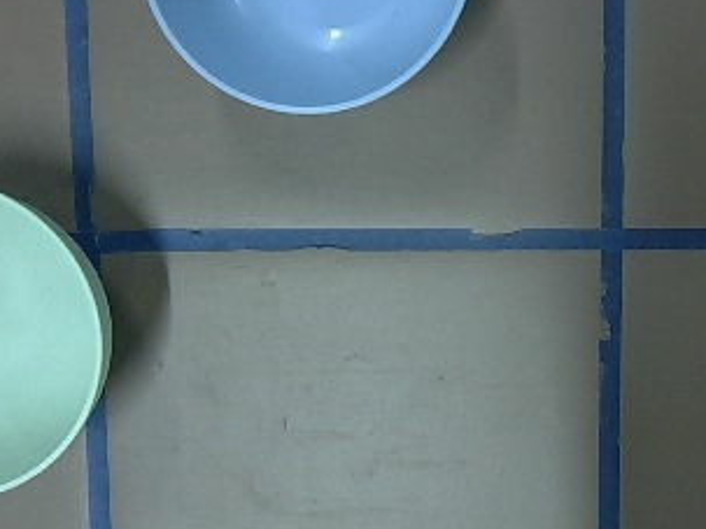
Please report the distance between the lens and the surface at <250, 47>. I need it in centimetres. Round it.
48 centimetres

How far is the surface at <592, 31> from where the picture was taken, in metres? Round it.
0.47 metres

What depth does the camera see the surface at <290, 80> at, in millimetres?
467 millimetres

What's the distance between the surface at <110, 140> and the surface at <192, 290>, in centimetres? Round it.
8 centimetres

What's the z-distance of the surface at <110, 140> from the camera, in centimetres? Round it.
52 centimetres

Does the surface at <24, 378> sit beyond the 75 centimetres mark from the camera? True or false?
false

